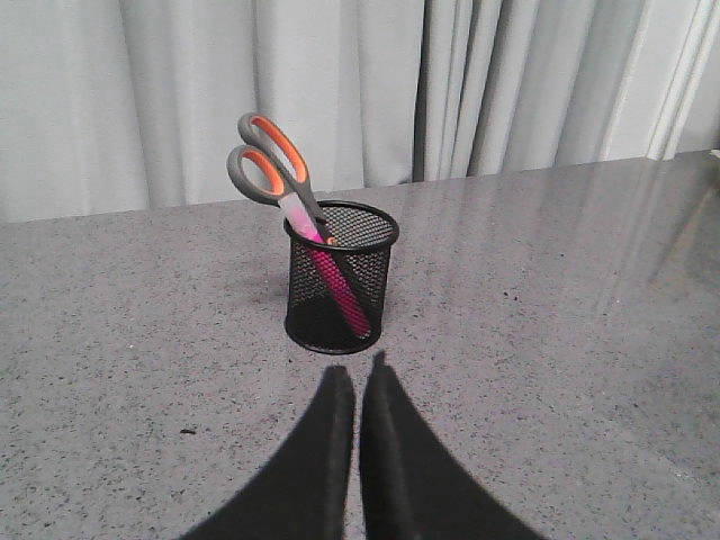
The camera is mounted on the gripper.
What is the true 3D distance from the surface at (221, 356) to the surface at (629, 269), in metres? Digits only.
0.449
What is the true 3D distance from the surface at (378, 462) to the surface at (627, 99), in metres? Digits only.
1.034
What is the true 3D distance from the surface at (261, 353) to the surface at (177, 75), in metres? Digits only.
0.333
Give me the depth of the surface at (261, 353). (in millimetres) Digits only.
426
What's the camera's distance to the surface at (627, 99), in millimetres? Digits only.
968
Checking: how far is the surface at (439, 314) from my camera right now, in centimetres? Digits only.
49.8
